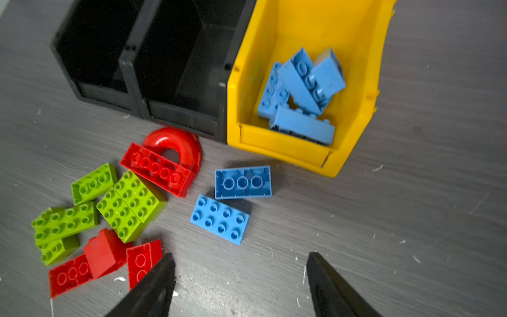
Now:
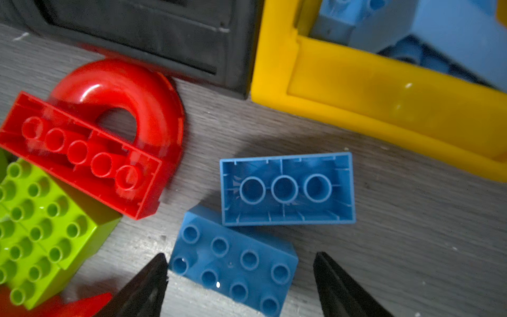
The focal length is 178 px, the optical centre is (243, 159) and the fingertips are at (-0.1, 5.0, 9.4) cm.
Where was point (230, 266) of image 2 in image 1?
[217, 217]
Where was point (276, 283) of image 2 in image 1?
[237, 225]
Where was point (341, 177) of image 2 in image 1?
[266, 176]
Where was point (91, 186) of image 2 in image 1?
[158, 182]
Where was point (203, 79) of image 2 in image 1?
[209, 137]
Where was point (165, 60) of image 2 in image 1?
[194, 129]
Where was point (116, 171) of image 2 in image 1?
[170, 175]
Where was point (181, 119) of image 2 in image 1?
[199, 153]
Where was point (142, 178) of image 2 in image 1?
[181, 178]
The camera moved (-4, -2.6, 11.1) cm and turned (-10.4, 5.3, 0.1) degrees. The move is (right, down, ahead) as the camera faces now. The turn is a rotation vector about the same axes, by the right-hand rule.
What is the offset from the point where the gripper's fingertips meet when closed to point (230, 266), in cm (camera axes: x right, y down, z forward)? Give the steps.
In image 1: (217, 217)
Lens distortion: small
With the camera's turn undone = (217, 217) rotated by (10.4, -5.3, -0.1) degrees = (201, 184)
Disparity in y = 184 - 266 = -82 px
Pixels from centre = 184 - 159 = 25 px
Depth = (focal length * move down - pixels from centre * move ahead) / disparity = (178 * (-2.6) - 25 * 11.1) / (-82) = (-462.8 - 277.5) / (-82) = -740.3 / (-82) = 9.0 cm
Right of the camera ~ -0.6 cm
Down from the camera ~ 5.1 cm
From the fingertips = (right, down, depth) - fingertips = (-0.6, 5.1, 9.0) - (-0.1, 5.0, 9.4) = (-0.5, 0.1, -0.4) cm
Between the fingers? yes
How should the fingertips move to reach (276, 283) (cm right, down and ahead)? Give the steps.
In image 1: (237, 225)
Lens distortion: small
With the camera's turn undone = (237, 225) rotated by (10.4, -5.3, -0.1) degrees = (221, 191)
Disparity in y = 191 - 283 = -92 px
Pixels from centre = 191 - 159 = 32 px
Depth = (focal length * move down - pixels from centre * move ahead) / disparity = (178 * (-2.6) - 32 * 11.1) / (-92) = (-462.8 - 355.2) / (-92) = -818 / (-92) = 8.9 cm
Right of the camera ~ 1.7 cm
Down from the camera ~ 5.8 cm
From the fingertips = (right, down, depth) - fingertips = (1.7, 5.8, 8.9) - (-0.1, 5.0, 9.4) = (1.8, 0.8, -0.5) cm
Between the fingers? yes
